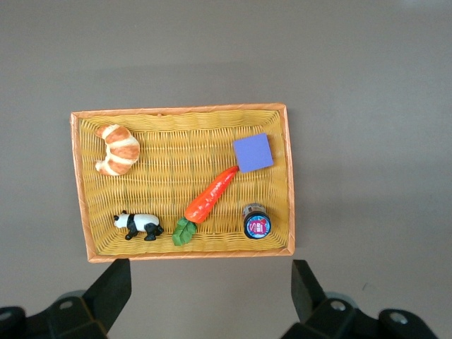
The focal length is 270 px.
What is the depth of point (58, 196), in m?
0.569
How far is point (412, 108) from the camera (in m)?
0.557
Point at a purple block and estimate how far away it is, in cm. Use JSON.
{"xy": [253, 153], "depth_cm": 49.5}
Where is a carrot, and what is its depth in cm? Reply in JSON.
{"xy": [198, 210], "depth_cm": 52.9}
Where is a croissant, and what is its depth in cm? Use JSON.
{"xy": [123, 146], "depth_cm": 50.9}
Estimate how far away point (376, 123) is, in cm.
55.9
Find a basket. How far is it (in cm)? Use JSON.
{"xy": [186, 141], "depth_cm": 55.6}
